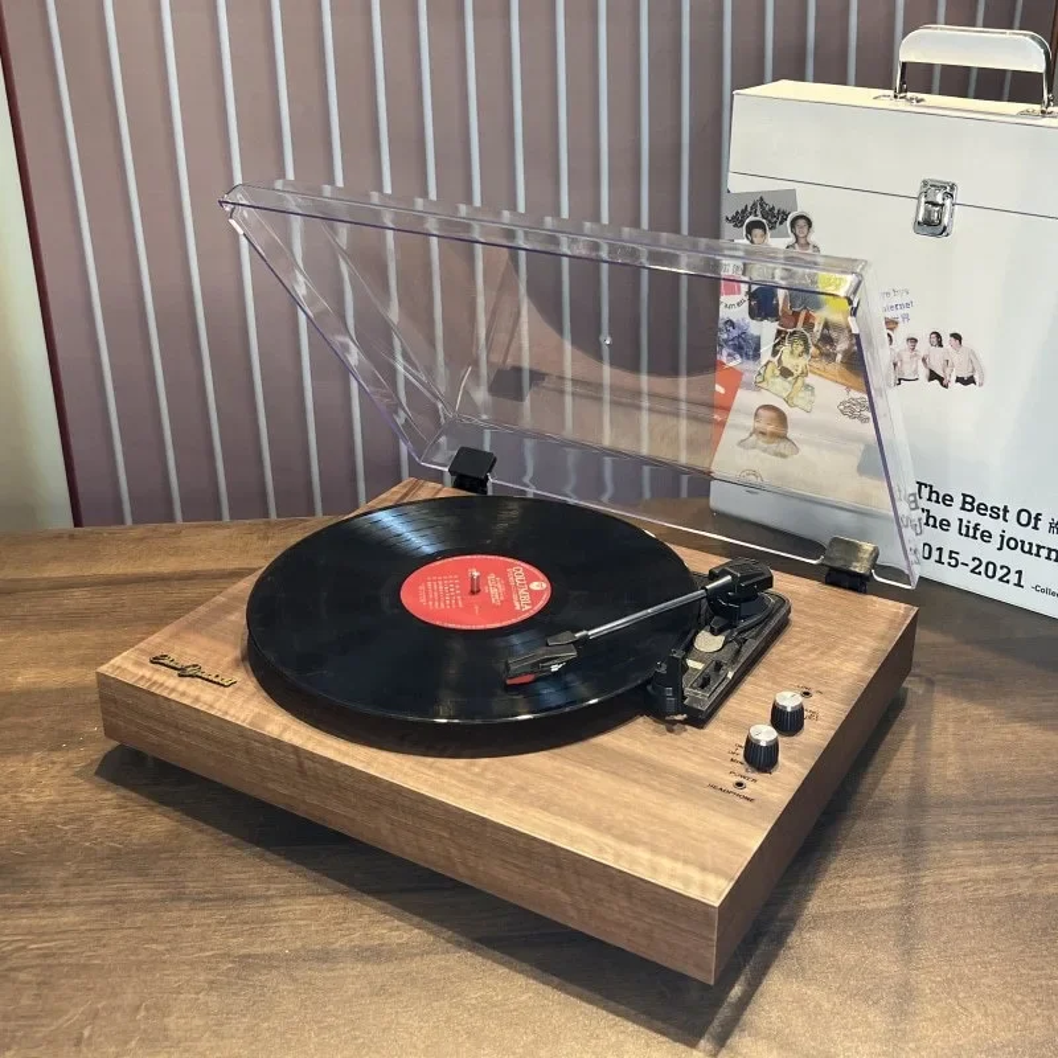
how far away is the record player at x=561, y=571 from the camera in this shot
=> about 1389 millimeters
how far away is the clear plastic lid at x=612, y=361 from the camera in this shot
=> about 1480 millimeters
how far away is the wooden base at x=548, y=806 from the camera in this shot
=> about 1195 millimeters
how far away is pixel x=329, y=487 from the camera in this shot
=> about 1852 millimeters
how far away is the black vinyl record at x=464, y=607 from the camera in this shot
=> about 1347 millimeters
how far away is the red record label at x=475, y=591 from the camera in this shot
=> about 1365 millimeters
